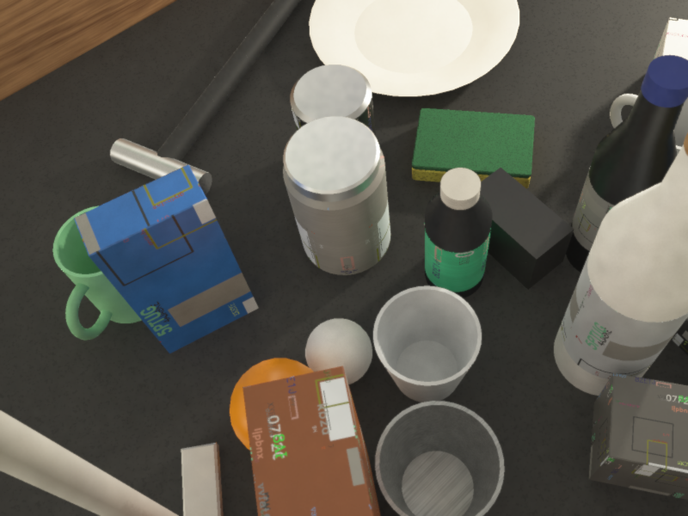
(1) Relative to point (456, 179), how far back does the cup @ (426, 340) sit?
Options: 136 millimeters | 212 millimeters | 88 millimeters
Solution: 88 millimeters
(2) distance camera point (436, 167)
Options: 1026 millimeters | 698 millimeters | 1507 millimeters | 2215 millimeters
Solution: 698 millimeters
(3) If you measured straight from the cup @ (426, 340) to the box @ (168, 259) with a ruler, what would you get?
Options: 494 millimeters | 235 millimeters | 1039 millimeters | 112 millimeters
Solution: 235 millimeters
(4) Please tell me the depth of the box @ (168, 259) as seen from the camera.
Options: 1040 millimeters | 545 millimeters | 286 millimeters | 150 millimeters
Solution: 545 millimeters
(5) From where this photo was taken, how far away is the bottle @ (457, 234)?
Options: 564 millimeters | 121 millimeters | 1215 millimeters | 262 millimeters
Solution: 564 millimeters
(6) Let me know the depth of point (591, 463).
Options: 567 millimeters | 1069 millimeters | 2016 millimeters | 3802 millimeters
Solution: 567 millimeters
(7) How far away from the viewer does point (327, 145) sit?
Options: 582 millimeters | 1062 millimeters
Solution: 582 millimeters
